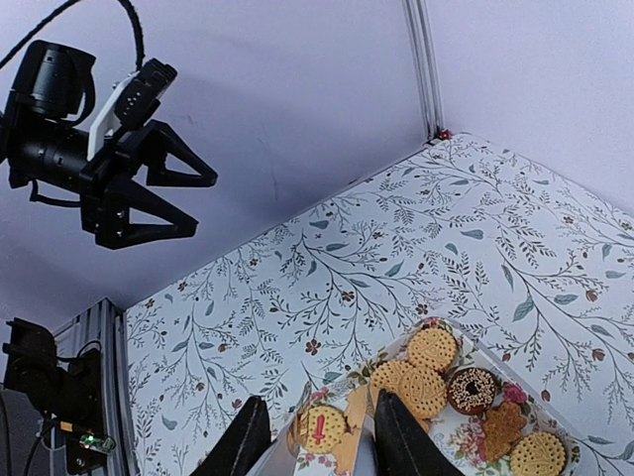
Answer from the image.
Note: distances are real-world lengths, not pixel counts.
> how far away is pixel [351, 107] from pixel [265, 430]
~56.7 cm
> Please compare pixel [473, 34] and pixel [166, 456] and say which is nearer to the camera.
Pixel [166, 456]
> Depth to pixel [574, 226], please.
~36.0 cm
